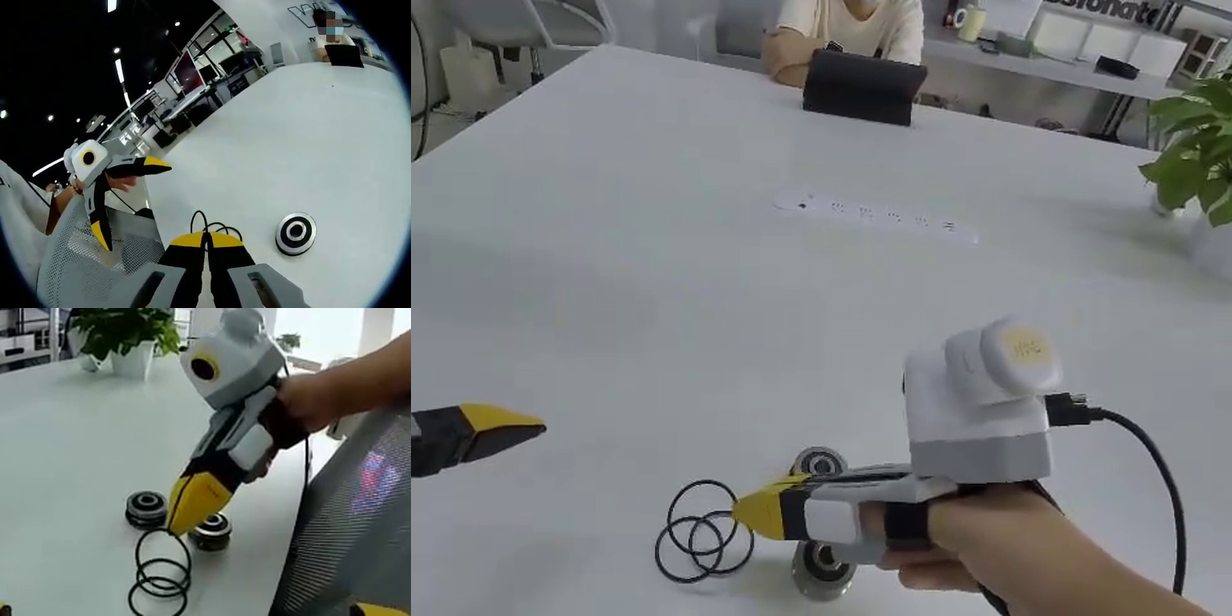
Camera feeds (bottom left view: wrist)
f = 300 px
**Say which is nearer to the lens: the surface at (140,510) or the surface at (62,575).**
the surface at (62,575)

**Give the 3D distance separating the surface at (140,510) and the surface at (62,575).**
approximately 3.9 inches

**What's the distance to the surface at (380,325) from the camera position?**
approximately 180.2 inches

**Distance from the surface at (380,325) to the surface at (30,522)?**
approximately 245.1 inches

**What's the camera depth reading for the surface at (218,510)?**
approximately 8.2 inches

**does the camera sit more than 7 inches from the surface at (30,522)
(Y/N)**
Y

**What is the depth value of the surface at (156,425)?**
approximately 21.4 inches

